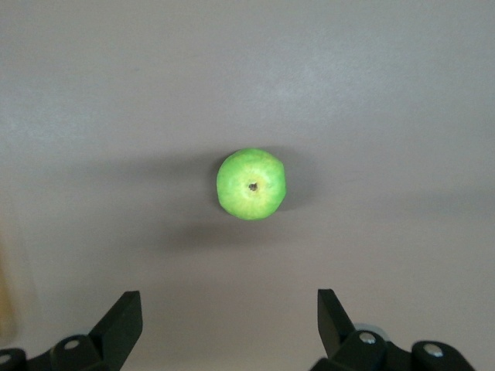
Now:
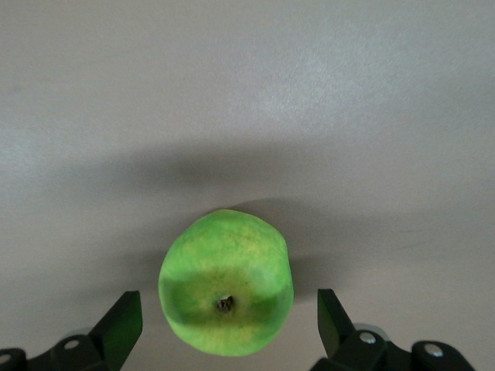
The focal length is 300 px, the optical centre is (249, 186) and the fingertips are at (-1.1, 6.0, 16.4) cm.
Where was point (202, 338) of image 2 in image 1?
[240, 203]
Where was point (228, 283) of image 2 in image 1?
[256, 175]
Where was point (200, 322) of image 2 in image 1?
[240, 194]
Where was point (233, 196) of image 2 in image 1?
[256, 141]
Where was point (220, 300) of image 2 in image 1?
[251, 184]
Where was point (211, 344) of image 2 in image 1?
[244, 206]
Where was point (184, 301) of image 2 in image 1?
[233, 183]
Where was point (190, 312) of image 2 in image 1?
[235, 188]
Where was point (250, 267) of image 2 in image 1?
[267, 169]
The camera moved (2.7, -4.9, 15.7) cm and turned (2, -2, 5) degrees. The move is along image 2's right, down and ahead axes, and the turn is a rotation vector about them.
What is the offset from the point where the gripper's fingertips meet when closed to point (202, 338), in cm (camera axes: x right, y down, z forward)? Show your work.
Same point in image 1: (240, 203)
Lens distortion: small
Corrected for the turn = (240, 203) rotated by (-2, 2, -5) degrees = (252, 214)
Parallax in y = 214 - 338 = -124 px
Pixels from centre = 214 - 186 = 28 px
Depth = (focal length * move down - pixels from centre * move ahead) / parallax = (300 * (-4.9) - 28 * 15.7) / (-124) = (-1470 - 439.6) / (-124) = -1909.6 / (-124) = 15.4 cm
Right of the camera = (x - centre x) * depth / focal length = (202 - 249) * 15.4 / 300 = -2.4 cm
Down from the camera = (y - centre y) * depth / focal length = (338 - 186) * 15.4 / 300 = 7.8 cm
From the fingertips = (right, down, depth) - fingertips = (-2.4, 7.8, 15.4) - (-1.1, 6.0, 16.4) = (-1.3, 1.8, -1.0) cm
Is that point where the fingertips would close? maybe
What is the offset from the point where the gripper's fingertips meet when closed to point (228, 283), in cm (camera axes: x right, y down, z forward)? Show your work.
Same point in image 1: (256, 175)
Lens distortion: small
Corrected for the turn = (256, 175) rotated by (-2, 2, -5) degrees = (266, 184)
Parallax in y = 184 - 283 = -99 px
Pixels from centre = 184 - 186 = -2 px
Depth = (focal length * move down - pixels from centre * move ahead) / parallax = (300 * (-4.9) - (-2) * 15.7) / (-99) = (-1470 - (-31.4)) / (-99) = -1438.6 / (-99) = 14.5 cm
Right of the camera = (x - centre x) * depth / focal length = (228 - 249) * 14.5 / 300 = -1.0 cm
Down from the camera = (y - centre y) * depth / focal length = (283 - 186) * 14.5 / 300 = 4.7 cm
From the fingertips = (right, down, depth) - fingertips = (-1.0, 4.7, 14.5) - (-1.1, 6.0, 16.4) = (0.1, -1.3, -1.9) cm
Is that point where the fingertips would close? maybe
